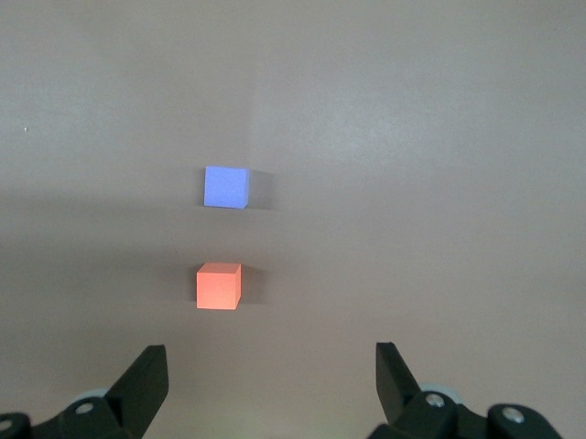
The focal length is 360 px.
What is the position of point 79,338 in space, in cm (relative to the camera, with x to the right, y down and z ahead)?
(-39.1, 21.3, 63.5)

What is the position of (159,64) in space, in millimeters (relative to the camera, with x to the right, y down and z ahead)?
(-215, -248, 557)

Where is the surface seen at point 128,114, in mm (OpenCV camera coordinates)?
(-270, -172, 570)

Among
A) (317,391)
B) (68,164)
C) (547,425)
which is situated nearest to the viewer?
(547,425)

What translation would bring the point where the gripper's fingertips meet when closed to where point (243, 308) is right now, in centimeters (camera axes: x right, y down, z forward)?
(-8.2, 9.6, 46.3)

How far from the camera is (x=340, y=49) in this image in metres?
0.553

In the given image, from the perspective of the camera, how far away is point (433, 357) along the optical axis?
641mm

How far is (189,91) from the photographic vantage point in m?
0.564

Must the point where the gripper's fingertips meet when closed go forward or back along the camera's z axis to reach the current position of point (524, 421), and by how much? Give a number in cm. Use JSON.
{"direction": "back", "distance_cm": 7.2}

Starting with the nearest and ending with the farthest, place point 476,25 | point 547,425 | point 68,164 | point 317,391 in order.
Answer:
point 547,425
point 476,25
point 68,164
point 317,391

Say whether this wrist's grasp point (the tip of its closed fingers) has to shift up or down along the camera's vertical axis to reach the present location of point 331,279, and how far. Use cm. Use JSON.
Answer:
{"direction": "down", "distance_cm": 4.2}

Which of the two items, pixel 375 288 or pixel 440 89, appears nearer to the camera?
pixel 440 89

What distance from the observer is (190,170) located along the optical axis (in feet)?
1.921

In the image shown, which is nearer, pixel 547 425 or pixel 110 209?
pixel 547 425

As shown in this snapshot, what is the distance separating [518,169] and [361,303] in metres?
0.346

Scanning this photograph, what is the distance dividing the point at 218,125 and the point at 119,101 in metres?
0.164

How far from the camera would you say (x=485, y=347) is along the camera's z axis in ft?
2.090

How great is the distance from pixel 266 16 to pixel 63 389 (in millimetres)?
747

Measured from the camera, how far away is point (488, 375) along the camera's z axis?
2.120 feet

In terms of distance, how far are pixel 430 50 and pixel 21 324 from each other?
0.841 meters

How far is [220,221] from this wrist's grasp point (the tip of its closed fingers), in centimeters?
45.5

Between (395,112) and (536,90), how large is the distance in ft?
0.749

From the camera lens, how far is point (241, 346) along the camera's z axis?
2.094 feet

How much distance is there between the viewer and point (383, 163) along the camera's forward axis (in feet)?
1.913

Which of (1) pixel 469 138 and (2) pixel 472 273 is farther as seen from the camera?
(2) pixel 472 273

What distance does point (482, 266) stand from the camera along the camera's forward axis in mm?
612

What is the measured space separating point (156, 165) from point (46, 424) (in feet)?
1.722
